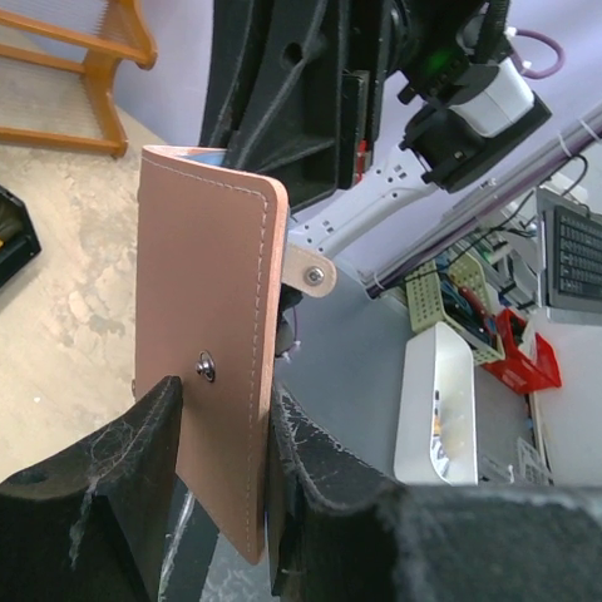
How far apart sideways are the gripper tips and the brown cover seen at (212, 222), and in what direction, in mm? That's 2 millimeters left.
Tell me whether the jaws would still fall short of the brown cover seen at (212, 222) once pushed 10 millimeters along their axis. yep
